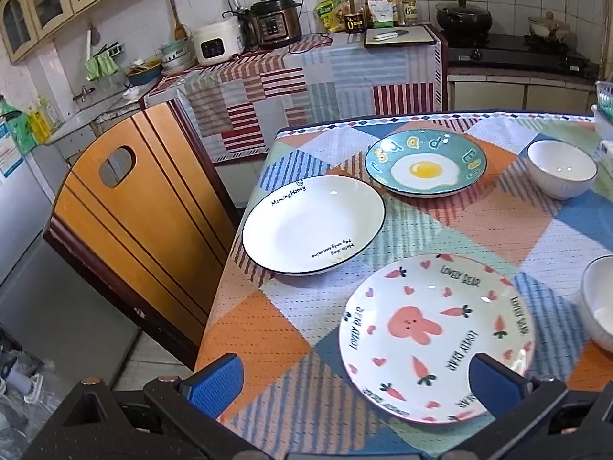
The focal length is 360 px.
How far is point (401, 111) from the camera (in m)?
1.41
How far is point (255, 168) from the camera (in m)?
1.64
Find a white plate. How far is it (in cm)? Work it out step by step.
Position in the image: (312, 224)
Endpoints: (248, 255), (378, 193)
Apparent size = √((378 - 248)² + (255 - 193)²) = 144 px
True size ≈ 20.1 cm
Distance = focal length × true size / apparent size = 360 × 20.1 / 144 = 50.3 cm
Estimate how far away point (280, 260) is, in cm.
47.7
